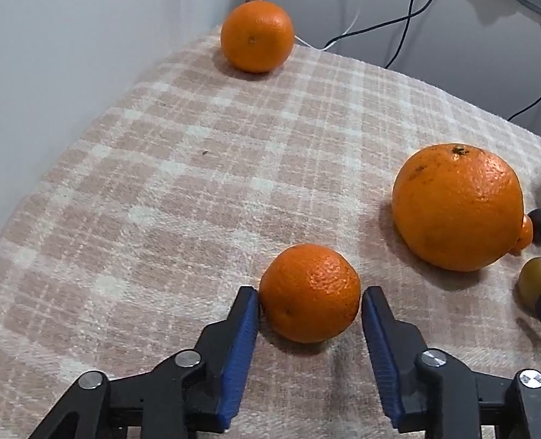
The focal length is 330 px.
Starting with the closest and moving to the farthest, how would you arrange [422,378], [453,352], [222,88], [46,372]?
[422,378] < [46,372] < [453,352] < [222,88]

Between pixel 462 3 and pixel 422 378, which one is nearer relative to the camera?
pixel 422 378

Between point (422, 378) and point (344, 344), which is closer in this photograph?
point (422, 378)

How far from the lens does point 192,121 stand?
0.693 ft

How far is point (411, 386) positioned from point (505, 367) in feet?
0.337

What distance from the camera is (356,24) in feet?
1.443

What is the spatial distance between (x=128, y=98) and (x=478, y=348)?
10.61 inches

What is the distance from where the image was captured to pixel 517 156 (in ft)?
0.891

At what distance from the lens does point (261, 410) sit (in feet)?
0.344

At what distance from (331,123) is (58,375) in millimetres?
227

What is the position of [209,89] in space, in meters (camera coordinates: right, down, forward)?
(-0.049, -0.099, 0.241)

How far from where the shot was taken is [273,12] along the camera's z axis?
24.1 centimetres

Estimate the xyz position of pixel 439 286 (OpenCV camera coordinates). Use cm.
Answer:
(8.5, 3.5, 15.2)

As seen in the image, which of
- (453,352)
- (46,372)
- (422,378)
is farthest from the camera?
(453,352)

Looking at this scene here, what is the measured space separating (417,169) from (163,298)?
0.131 meters

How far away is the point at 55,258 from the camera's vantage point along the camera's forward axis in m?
0.129

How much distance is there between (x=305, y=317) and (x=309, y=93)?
0.207 meters

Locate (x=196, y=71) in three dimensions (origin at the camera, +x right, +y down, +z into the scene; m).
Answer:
(-0.065, -0.123, 0.257)

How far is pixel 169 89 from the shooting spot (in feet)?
0.768

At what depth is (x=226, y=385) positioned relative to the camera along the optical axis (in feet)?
0.246

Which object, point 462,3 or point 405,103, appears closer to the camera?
point 405,103

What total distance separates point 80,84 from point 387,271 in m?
0.206

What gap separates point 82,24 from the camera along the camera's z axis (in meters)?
0.146
